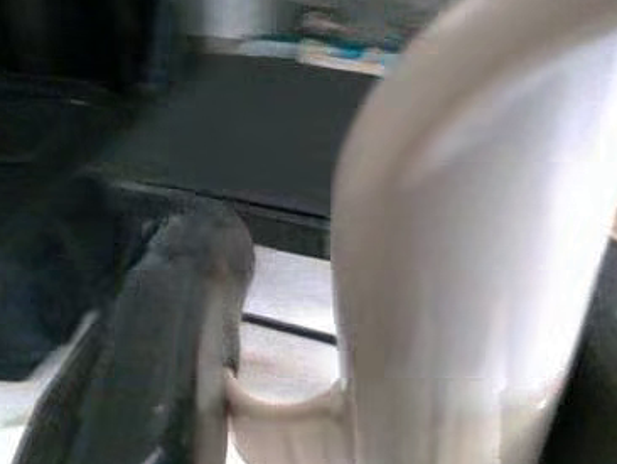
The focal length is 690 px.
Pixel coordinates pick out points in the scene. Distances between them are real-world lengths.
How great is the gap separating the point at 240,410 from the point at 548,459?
3.4cm

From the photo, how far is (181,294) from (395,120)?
0.028 metres

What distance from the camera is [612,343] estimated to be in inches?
2.61

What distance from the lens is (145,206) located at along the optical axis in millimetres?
748

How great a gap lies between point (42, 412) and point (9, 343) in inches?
38.57

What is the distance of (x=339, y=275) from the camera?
6.8 centimetres

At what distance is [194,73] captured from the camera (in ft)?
2.939

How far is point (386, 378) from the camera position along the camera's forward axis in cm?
6.7

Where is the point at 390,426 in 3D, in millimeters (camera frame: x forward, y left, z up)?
(71, -8, -20)

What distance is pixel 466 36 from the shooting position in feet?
0.203

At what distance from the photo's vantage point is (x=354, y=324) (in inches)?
2.68

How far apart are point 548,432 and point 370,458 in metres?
0.019

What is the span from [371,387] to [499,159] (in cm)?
2.6

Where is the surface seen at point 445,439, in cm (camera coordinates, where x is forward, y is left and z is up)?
(6.8, -1.4, -2.1)

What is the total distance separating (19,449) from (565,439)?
54mm

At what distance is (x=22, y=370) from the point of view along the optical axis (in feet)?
3.233

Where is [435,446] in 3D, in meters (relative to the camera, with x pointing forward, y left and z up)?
(0.069, -0.013, -0.022)

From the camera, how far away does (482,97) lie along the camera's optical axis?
6.1 centimetres
